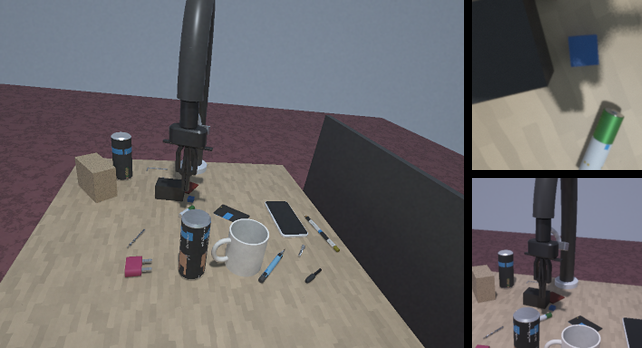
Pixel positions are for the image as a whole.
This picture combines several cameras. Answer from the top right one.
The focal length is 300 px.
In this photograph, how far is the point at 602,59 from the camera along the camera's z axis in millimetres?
187

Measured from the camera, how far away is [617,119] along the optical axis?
0.181 meters

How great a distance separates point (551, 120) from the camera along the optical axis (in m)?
0.199

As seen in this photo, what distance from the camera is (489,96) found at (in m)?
0.153

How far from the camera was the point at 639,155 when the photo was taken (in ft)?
0.657

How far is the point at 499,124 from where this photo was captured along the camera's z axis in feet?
0.662

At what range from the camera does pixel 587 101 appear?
0.194m
